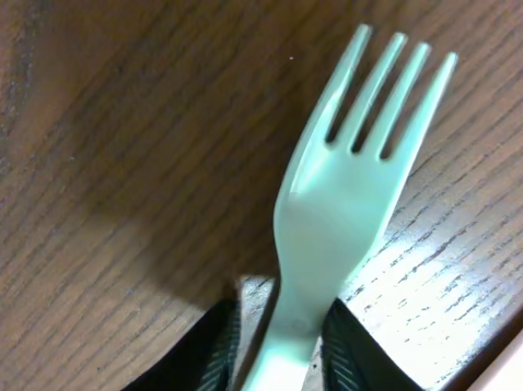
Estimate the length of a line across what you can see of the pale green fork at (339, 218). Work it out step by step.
True size ≈ 2.6 cm
Endpoints: (278, 193), (381, 236)
Size in pixels = sqrt((381 - 278)^2 + (236 - 193)^2) = 112 px
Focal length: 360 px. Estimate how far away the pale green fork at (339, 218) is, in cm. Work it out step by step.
Depth = focal length * true size / size in pixels = 360 * 2.6 / 112 = 8.4 cm
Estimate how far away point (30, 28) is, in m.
0.074
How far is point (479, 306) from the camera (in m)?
0.094
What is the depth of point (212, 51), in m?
0.075
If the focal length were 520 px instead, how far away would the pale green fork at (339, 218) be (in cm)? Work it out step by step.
Depth = focal length * true size / size in pixels = 520 * 2.6 / 112 = 12.1 cm
